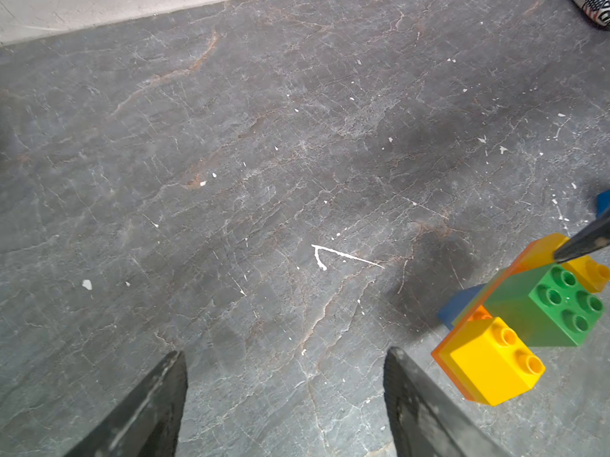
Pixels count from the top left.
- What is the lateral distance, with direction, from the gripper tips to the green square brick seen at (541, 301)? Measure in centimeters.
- right 13.3cm
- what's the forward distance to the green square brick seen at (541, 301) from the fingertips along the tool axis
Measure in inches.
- 1.8in
